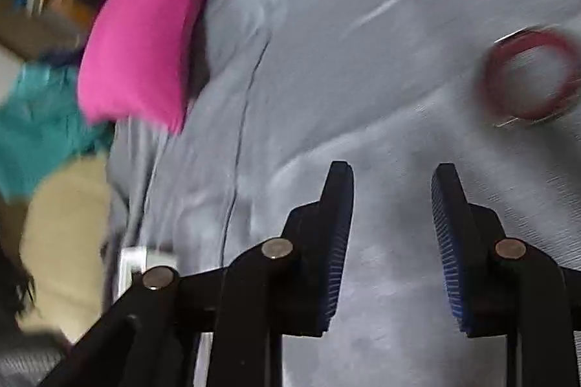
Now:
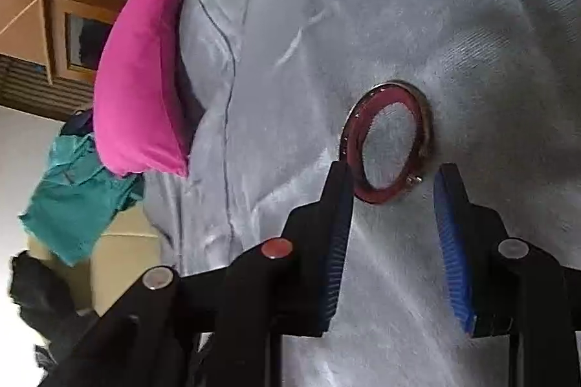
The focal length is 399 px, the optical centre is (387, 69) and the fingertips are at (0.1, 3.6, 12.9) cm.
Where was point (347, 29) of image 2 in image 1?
out of view
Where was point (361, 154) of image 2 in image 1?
[497, 87]
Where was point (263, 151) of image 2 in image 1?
[318, 104]
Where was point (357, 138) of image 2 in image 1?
[491, 74]
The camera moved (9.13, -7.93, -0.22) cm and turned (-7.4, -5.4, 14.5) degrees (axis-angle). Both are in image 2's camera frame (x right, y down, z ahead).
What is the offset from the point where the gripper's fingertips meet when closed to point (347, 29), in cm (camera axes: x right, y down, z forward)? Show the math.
In image 1: out of view, so can't triangulate
Depth by eye ≈ 25.8 cm
Right of the camera = (x − centre x) × depth / focal length = (347 − 387) × 25.8 / 399 = -2.6 cm
Down from the camera = (y − centre y) × depth / focal length = (29 − 69) × 25.8 / 399 = -2.6 cm
Offset = (right, down, depth) − fingertips = (-2.6, -2.6, 25.8) − (0.1, 3.6, 12.9) = (-2.7, -6.2, 12.9) cm
Would closing now pinch that exact spot? no
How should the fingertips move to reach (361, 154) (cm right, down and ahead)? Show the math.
In image 1: (497, 87)
Lens distortion: small
Corrected for the turn = (497, 87) rotated by (7.4, 5.4, -14.5) degrees = (534, 1)
Shift in x = 534 − 361 = 173 px
Pixels from centre = 534 − 387 = 147 px
Depth = (focal length × move right − pixels from centre × move ahead) / shift = (399 × 9.13 − 147 × (-0.22)) / 173 = (3642.87 − (-32.34)) / 173 = 3675.21 / 173 = 21.2 cm
Right of the camera = (x − centre x) × depth / focal length = (361 − 387) × 21.2 / 399 = -1.4 cm
Down from the camera = (y − centre y) × depth / focal length = (154 − 69) × 21.2 / 399 = 4.5 cm
Offset = (right, down, depth) − fingertips = (-1.4, 4.5, 21.2) − (0.1, 3.6, 12.9) = (-1.5, 0.9, 8.3) cm
Would closing now pinch that exact spot? no
